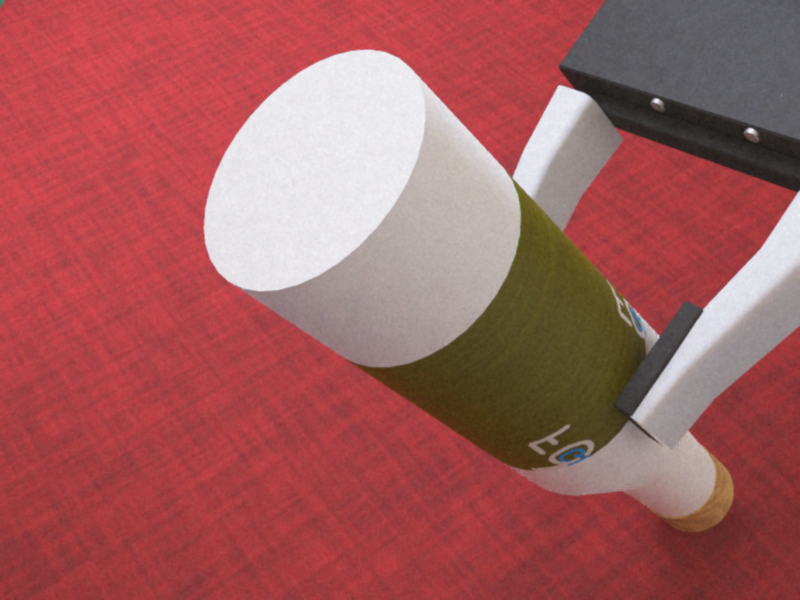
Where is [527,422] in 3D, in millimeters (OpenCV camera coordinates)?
(32, 31, 261)

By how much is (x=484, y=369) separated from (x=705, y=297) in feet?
0.816

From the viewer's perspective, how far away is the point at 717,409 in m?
0.419

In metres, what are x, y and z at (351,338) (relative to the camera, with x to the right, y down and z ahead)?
(-0.011, 0.008, 0.224)

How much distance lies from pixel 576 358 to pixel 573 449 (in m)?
0.034

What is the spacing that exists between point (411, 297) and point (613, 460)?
103 millimetres

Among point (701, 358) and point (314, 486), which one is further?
point (314, 486)

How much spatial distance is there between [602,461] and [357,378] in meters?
0.168

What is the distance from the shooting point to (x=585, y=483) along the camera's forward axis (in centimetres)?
29.5

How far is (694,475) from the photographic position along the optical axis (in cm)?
34.6

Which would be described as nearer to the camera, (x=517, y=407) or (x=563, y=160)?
(x=517, y=407)

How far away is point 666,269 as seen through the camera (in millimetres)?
469

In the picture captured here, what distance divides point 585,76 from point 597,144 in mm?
22

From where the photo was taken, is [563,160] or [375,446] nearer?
[563,160]

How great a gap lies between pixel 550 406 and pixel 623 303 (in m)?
0.042

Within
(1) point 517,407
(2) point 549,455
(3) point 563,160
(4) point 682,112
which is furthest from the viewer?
(3) point 563,160

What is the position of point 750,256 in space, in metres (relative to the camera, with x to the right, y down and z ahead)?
(0.162, -0.020, 0.472)

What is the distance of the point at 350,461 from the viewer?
0.410 metres

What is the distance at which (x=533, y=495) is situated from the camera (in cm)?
39.7

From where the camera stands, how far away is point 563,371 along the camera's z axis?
0.830 feet

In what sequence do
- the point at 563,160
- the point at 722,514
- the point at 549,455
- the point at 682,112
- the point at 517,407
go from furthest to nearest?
the point at 722,514 → the point at 563,160 → the point at 682,112 → the point at 549,455 → the point at 517,407

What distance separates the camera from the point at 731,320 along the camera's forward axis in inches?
10.36

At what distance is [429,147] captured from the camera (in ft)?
0.670
